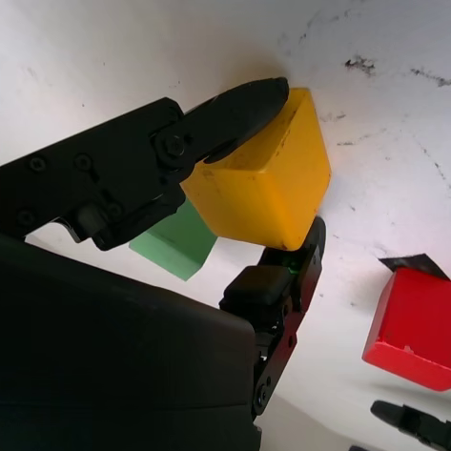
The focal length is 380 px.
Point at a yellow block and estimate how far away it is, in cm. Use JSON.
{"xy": [259, 195], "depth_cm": 12.8}
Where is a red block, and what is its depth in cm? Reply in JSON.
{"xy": [425, 333], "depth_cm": 19.7}
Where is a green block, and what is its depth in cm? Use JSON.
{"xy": [179, 242], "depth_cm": 23.5}
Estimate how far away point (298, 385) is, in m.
0.653
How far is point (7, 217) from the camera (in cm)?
7.2
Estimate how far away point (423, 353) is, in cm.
19.2
